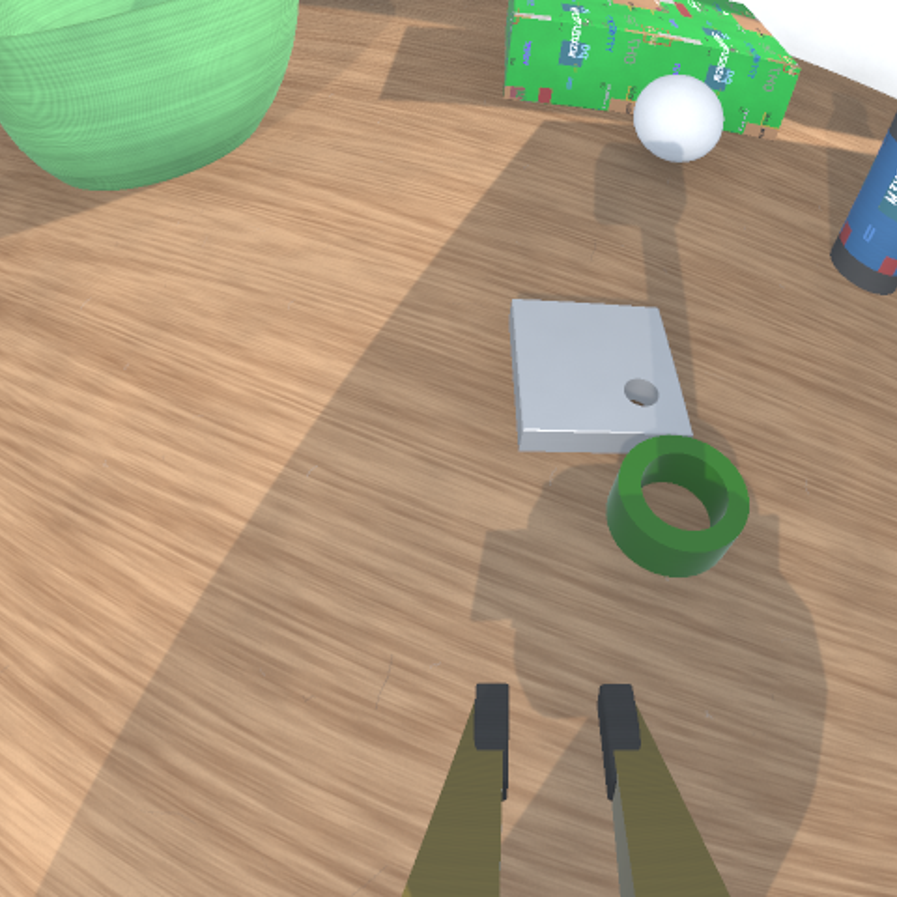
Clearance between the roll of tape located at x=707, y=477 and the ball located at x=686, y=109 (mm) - 221 mm
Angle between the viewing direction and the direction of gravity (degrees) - 36 degrees
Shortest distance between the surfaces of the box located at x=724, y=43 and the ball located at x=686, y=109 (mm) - 26 mm
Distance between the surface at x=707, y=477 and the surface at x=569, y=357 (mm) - 73 mm
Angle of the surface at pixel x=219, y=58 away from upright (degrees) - 6 degrees
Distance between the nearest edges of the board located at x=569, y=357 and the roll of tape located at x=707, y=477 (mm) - 5 mm
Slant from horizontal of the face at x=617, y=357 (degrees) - 0 degrees
